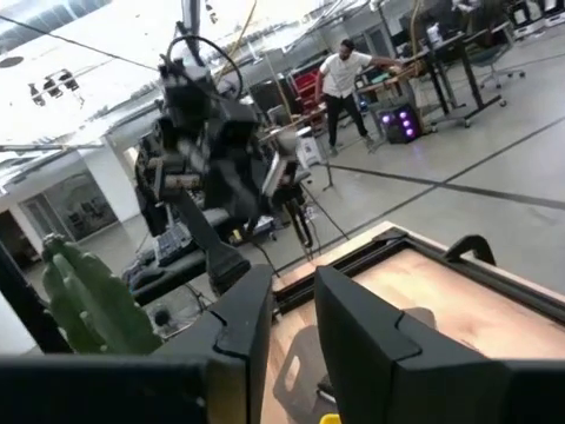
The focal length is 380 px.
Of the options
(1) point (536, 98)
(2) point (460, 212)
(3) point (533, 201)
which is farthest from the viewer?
(1) point (536, 98)

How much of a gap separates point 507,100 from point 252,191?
5292 mm

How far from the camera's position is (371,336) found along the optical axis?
0.067m

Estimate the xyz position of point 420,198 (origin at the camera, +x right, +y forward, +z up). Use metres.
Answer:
(1.169, 3.320, 0.115)

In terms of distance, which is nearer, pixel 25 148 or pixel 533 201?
pixel 533 201

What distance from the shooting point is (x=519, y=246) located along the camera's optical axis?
2156 millimetres

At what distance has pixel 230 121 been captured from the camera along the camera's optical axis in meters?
0.435

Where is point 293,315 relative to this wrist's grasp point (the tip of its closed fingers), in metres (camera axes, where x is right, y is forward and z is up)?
(0.018, 0.670, -0.190)

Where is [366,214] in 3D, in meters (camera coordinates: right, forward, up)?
(0.757, 3.521, -0.027)

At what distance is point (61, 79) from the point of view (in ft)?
14.618

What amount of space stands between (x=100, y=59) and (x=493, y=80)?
539.6cm

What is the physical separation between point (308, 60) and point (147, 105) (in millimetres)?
2285

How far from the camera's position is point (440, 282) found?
2.209ft

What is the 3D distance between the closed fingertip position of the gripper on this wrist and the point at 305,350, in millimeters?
486

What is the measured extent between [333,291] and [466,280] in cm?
63.4

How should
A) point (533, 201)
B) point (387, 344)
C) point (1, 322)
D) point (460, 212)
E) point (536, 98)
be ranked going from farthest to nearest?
point (536, 98) > point (1, 322) > point (460, 212) > point (533, 201) > point (387, 344)

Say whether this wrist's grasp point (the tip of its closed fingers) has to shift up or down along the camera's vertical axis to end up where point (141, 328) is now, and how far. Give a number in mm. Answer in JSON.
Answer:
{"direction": "down", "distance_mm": 87}

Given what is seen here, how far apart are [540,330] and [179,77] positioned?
0.553 m

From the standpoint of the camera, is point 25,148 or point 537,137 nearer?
point 537,137

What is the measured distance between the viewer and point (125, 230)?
4981mm

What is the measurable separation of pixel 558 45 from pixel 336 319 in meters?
7.282

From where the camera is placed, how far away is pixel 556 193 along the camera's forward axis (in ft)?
8.106

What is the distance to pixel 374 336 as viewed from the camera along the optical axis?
6.6 centimetres

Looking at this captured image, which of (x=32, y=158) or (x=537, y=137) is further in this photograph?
(x=32, y=158)

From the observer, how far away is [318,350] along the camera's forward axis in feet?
1.892

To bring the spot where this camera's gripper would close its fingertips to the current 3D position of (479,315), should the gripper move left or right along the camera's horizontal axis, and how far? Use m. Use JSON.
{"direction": "right", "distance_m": 0.278}

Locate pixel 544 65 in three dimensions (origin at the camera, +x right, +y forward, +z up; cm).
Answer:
(356.4, 542.2, 200.0)
